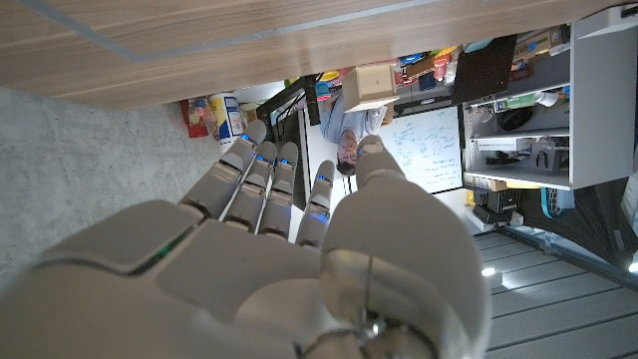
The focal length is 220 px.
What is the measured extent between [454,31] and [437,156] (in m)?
1.90

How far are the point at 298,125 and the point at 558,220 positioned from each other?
2457 mm

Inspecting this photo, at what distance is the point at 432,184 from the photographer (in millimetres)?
2235

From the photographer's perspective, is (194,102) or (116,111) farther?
(194,102)

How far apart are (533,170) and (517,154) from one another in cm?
19.4

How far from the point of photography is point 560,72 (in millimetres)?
1513

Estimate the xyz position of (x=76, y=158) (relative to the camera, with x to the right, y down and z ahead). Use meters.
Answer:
(-0.505, -0.053, 0.468)

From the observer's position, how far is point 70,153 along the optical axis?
45.6 centimetres

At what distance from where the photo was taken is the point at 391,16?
391 mm

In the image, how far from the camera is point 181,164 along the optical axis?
2.879ft

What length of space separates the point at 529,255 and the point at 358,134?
2075 millimetres

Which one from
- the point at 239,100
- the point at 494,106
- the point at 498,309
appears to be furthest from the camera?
the point at 494,106

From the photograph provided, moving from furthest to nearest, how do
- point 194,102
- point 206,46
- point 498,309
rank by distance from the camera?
point 498,309
point 194,102
point 206,46

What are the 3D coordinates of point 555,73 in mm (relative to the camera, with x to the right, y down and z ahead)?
(1685, -721, 1544)

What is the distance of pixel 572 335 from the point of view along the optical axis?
1387mm

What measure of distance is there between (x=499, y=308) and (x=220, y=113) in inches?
88.01

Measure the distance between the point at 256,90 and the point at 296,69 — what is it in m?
0.45

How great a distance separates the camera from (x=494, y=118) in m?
2.13

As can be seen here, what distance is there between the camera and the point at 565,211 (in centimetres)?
182.7

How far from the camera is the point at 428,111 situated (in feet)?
6.95

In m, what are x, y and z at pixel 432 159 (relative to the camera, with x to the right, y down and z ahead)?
(1.167, -0.238, 2.193)

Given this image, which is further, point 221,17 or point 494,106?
point 494,106

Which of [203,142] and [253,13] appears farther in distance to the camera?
[203,142]
